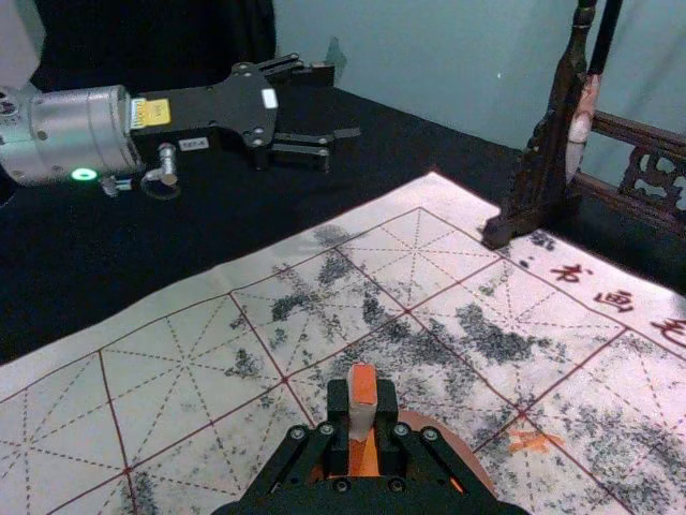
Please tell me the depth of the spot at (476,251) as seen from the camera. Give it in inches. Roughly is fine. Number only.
14

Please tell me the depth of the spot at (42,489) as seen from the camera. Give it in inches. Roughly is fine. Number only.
9

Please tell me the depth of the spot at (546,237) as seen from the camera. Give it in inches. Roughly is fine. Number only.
14

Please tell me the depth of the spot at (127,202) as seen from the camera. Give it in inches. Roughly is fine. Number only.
18

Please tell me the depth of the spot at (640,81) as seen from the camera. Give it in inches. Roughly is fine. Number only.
14

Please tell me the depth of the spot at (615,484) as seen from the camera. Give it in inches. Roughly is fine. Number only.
8

